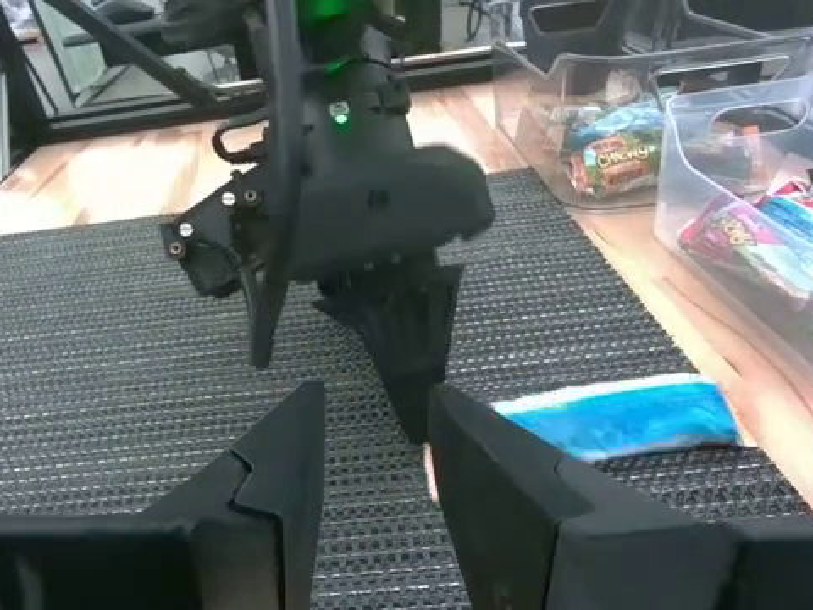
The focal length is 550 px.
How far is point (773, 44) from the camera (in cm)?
31.8
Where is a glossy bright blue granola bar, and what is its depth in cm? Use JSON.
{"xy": [615, 417], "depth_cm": 21.8}
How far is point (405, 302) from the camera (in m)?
0.223
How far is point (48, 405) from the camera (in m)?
0.300
